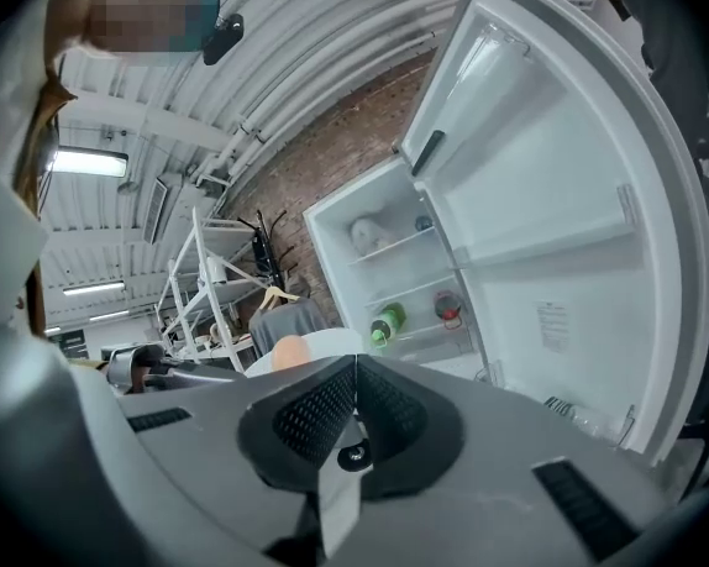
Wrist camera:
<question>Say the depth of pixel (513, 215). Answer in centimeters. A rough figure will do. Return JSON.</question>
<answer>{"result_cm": 24}</answer>
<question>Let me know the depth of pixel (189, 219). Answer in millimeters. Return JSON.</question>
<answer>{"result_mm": 1704}</answer>
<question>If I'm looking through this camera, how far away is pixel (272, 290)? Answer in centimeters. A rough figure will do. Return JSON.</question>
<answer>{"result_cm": 97}</answer>
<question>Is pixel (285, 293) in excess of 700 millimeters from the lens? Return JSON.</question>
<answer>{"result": true}</answer>
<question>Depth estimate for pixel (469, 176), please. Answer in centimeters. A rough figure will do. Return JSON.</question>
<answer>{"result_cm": 29}</answer>
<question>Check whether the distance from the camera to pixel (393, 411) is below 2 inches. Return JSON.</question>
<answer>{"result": false}</answer>
